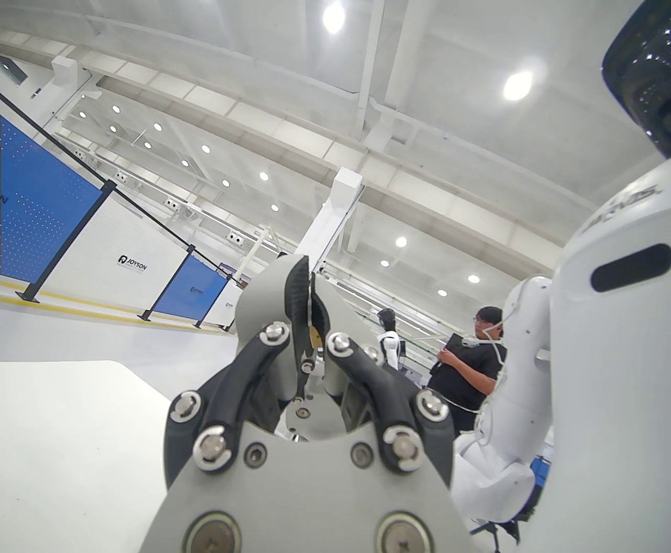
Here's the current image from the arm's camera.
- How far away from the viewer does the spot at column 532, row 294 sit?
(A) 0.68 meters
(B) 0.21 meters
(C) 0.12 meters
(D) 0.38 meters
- D
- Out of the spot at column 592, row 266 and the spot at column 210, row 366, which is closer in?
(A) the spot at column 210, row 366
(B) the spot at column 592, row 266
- B
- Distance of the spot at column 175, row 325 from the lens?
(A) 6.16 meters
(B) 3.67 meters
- B
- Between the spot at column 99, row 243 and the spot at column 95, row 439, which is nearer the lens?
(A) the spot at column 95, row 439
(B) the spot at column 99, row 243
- A
